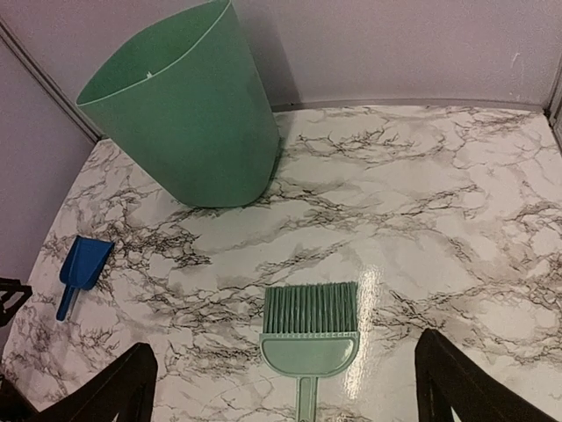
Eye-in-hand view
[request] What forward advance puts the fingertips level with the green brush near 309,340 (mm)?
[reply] 171 millimetres.
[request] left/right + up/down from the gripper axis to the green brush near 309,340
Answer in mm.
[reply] 42 millimetres right, then 200 millimetres down.
